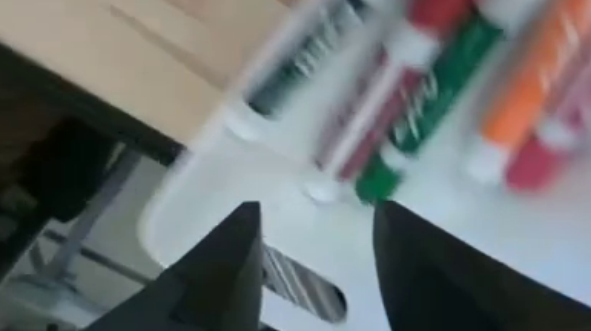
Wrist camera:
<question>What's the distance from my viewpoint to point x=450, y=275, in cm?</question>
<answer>7.4</answer>
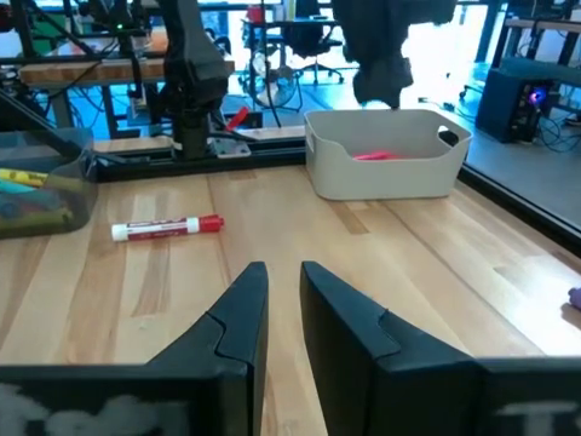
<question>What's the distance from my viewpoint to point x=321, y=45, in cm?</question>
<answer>384.2</answer>
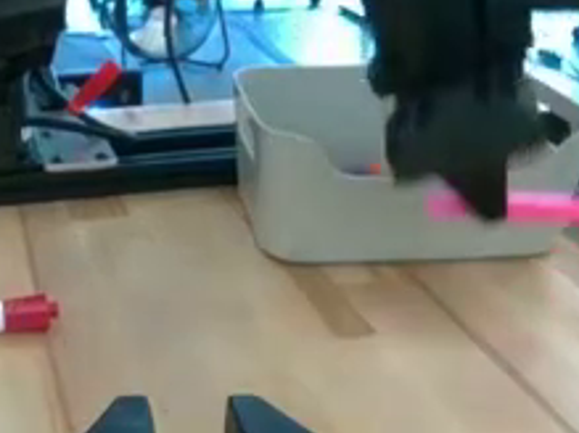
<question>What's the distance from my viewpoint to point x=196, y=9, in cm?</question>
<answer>380.1</answer>
